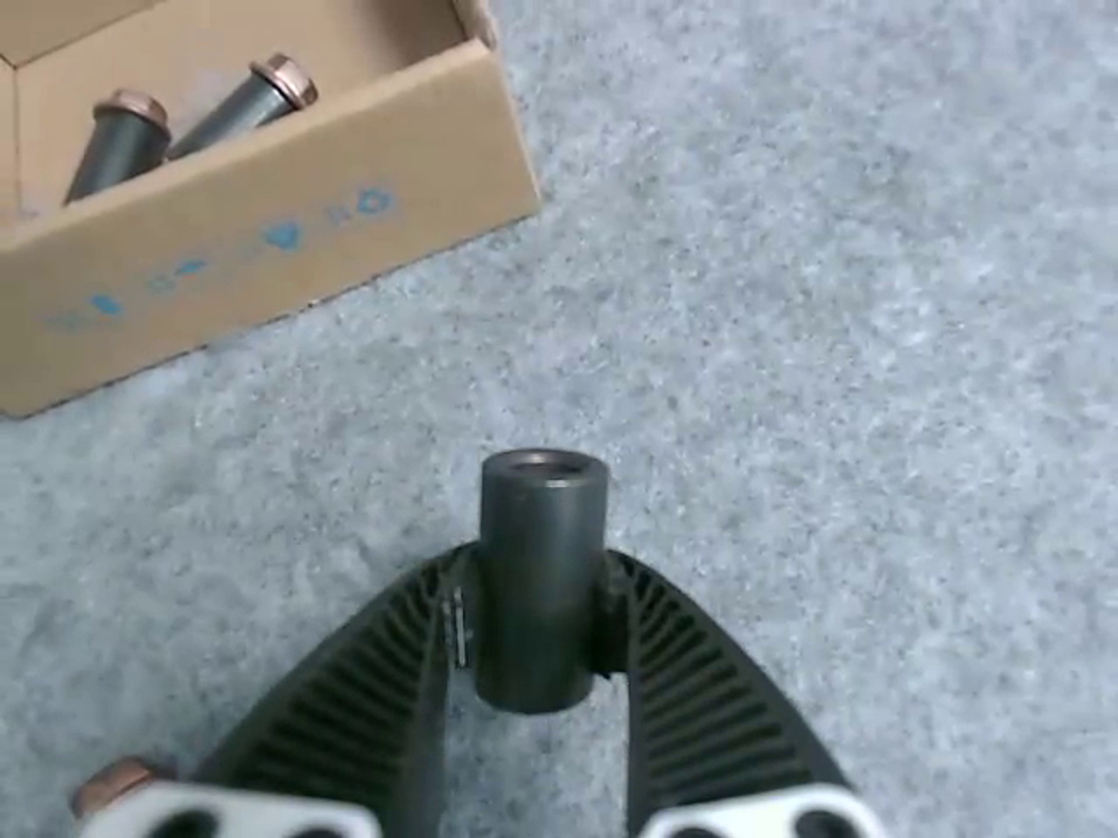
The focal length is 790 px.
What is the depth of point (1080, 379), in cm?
16.2
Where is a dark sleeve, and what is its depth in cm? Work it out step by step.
Location: (538, 559)
Edge pixels: (539, 713), (544, 449)
Span in the image = √((544 − 539)² + (713 − 449)²) = 264 px
Physical span ≈ 4.0 cm
Distance from the camera = focal length × physical span ÷ span in the image = 790 × 4.0 ÷ 264 = 12.0 cm
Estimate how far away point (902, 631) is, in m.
0.149
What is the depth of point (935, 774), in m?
0.140
